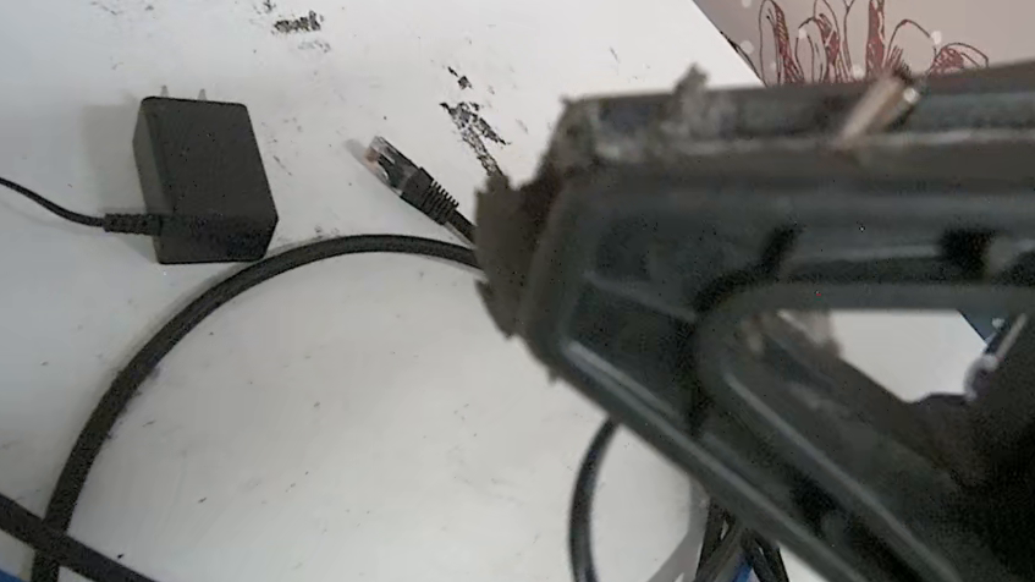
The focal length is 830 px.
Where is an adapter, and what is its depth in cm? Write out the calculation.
Pixel: (207, 193)
Edge pixels: (186, 100), (222, 262)
Apparent size = √((222 − 186)² + (262 − 100)²) = 166 px
True size ≈ 5.5 cm
Depth = focal length × true size / apparent size = 830 × 5.5 / 166 = 27.5 cm
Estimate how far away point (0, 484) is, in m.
0.217
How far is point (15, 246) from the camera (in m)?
0.253
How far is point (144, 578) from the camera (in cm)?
20.7
